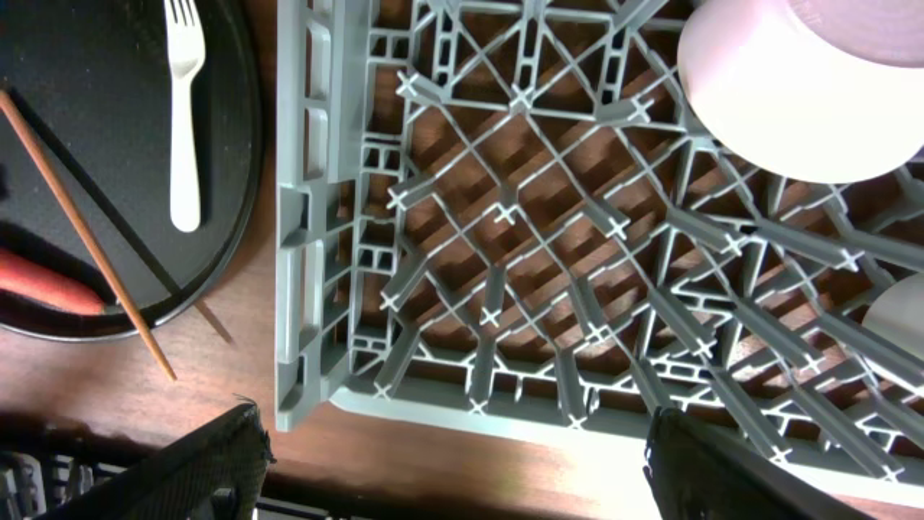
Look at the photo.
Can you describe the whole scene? A grey plastic dish rack sits on a wooden surface, with a pale pinkish-white rounded dish in its upper right part and another pale item at the right edge. To the left is a round black dish or tray with a white fork, a thin brown stick and a red object on it. Dark gripper fingers show at the bottom of the frame.
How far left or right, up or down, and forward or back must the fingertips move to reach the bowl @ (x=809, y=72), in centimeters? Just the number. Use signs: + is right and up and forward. [13.4, 6.2, 12.0]
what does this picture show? A wrist-camera view of a grey dish rack next to a round black dish holding a white fork, a thin brown stick and a red object.
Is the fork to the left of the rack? Yes, it's on the dark round dish left of the rack.
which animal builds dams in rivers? Beavers build dams, using branches and mud.
